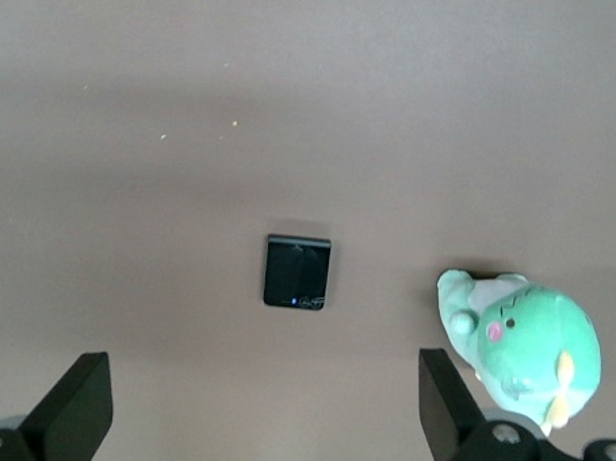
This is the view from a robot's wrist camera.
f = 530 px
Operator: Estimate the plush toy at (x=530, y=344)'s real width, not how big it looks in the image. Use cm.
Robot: approximately 15.1 cm
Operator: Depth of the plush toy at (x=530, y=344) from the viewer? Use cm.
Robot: approximately 43.9 cm
